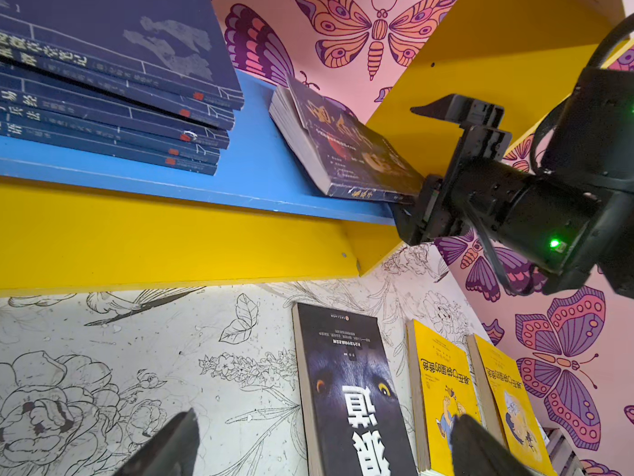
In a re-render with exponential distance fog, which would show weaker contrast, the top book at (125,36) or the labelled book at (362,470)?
the labelled book
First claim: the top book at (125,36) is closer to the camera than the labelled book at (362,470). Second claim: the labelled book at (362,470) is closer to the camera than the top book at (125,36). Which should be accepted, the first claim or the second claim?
the first claim
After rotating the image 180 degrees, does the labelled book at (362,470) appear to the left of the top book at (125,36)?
yes
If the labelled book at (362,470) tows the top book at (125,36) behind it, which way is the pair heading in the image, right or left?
right
